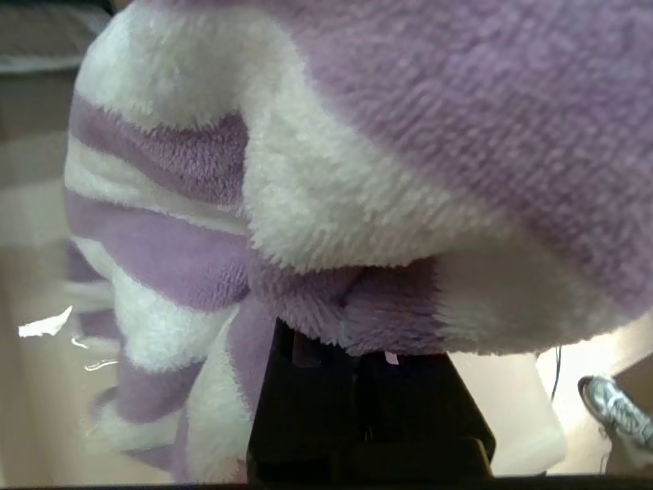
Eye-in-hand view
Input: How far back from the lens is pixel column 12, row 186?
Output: 28.4 cm
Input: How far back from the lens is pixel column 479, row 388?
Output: 35.1 cm
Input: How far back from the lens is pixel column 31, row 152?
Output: 29.0 cm
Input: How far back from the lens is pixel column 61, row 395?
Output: 27.0 cm
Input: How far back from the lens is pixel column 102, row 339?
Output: 28.2 cm
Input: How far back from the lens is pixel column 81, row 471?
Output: 26.6 cm
